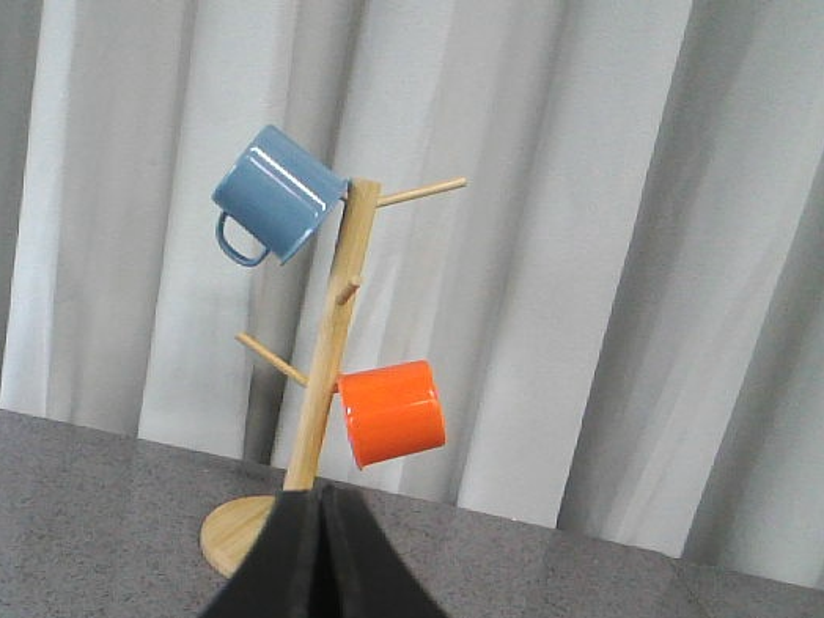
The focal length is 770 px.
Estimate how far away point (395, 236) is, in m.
0.660
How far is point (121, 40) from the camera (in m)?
0.660
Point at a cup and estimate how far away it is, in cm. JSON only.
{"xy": [279, 192], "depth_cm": 49.3}
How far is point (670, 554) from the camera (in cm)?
74.2
